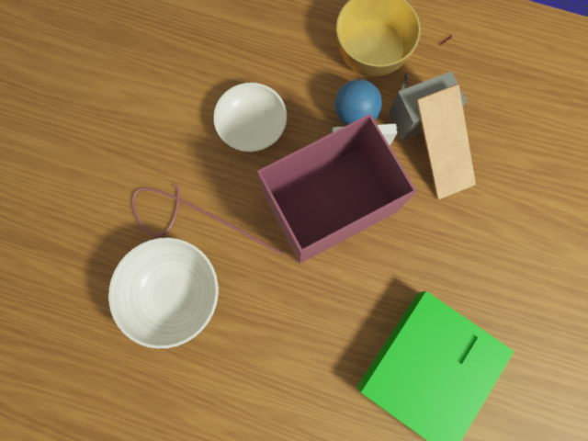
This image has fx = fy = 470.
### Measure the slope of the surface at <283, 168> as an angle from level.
~90 degrees

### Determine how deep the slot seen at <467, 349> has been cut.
~0.005 m

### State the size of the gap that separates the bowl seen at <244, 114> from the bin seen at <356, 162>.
~0.053 m

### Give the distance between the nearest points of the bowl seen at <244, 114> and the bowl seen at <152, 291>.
~0.151 m

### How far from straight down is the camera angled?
~11 degrees

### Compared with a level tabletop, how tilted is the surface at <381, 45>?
~0 degrees

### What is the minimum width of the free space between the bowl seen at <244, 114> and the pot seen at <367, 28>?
~0.111 m

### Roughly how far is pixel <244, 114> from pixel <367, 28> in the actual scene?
~0.234 m

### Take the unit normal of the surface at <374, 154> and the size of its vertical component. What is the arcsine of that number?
~0 degrees

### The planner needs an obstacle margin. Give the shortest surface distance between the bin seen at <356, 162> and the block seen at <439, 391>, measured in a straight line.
~0.112 m

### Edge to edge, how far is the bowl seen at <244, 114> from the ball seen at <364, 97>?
~0.070 m

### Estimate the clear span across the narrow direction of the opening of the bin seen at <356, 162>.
~0.106 m

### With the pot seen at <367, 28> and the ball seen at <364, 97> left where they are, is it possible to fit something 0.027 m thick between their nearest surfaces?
nope

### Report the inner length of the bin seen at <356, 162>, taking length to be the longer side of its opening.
~0.151 m

